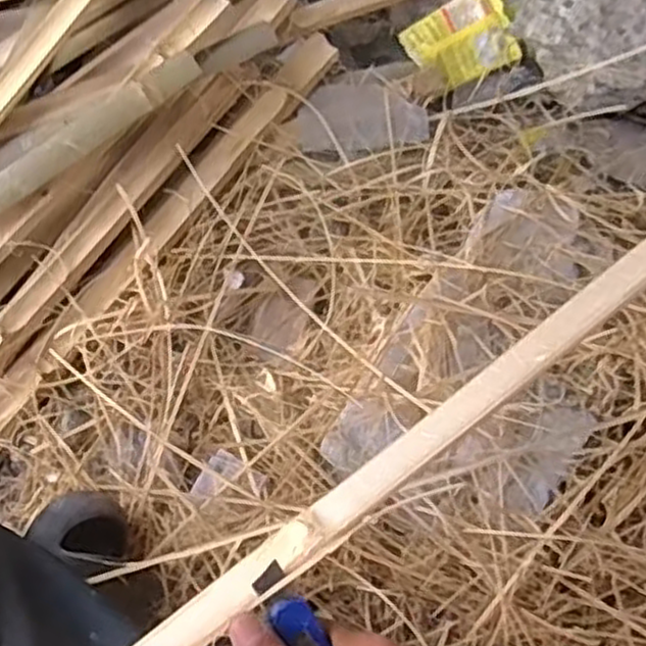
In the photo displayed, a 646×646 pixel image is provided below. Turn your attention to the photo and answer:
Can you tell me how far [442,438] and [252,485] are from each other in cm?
32.7

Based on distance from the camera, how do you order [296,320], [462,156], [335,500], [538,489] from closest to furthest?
[335,500]
[538,489]
[296,320]
[462,156]

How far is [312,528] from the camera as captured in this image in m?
0.399

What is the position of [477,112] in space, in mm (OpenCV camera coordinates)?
(176, -242, 967)

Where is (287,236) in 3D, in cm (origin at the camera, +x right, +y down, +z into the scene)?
(-4.1, -9.0, 84.5)

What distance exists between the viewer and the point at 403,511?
69.6cm

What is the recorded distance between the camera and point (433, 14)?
1.002m

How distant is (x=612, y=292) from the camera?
1.524 ft

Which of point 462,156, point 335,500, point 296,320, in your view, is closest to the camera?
point 335,500

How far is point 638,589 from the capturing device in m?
0.644

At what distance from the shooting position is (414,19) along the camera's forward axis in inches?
40.75

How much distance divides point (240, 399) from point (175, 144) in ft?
0.951

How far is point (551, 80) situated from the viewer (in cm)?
95.9

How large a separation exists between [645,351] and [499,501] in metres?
0.184

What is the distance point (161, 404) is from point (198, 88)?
1.157 ft

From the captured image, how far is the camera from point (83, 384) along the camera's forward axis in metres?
0.755

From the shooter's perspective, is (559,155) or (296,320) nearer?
(296,320)

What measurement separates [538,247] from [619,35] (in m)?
0.329

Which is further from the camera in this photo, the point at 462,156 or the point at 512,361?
the point at 462,156

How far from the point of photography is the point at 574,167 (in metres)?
0.938

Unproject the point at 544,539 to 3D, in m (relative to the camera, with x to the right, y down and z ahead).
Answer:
(0.179, 0.178, 0.639)

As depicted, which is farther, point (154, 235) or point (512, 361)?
point (154, 235)

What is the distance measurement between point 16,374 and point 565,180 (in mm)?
638
